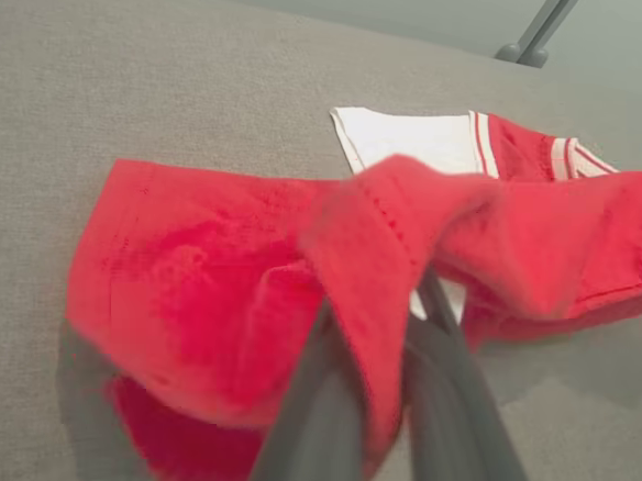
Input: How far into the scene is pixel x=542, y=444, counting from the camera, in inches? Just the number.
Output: 11.2
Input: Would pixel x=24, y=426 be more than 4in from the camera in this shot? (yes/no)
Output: Yes
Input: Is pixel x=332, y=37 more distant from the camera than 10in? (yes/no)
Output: Yes
